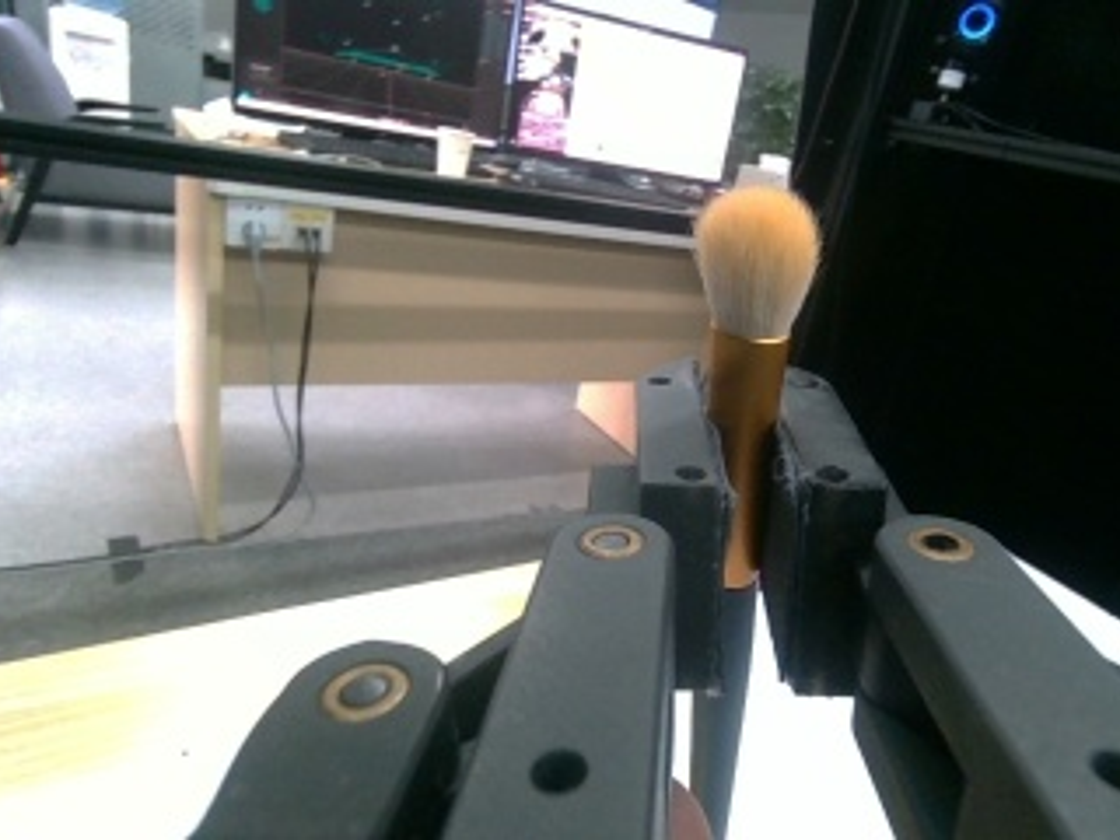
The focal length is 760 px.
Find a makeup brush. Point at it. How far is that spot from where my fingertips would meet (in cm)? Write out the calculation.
Where the fingertips would meet: at (718, 433), depth ≈ 11.2 cm
Makeup brush: at (757, 236), depth ≈ 9.0 cm
Ahead = object depth - fingertip depth = 9.0 - 11.2 = -2.2 cm
Right of the fingertips ≈ 0.3 cm
Down from the fingertips ≈ -2.4 cm
Straight-line distance = sqrt(ahead^2 + right^2 + down^2) = sqrt((-2.2)^2 + 0.3^2 + (-2.4)^2) = 3.3 cm
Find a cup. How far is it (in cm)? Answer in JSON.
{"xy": [453, 138], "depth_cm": 166.8}
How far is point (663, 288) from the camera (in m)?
1.840
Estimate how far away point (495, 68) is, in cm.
185.1
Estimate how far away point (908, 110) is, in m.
1.360
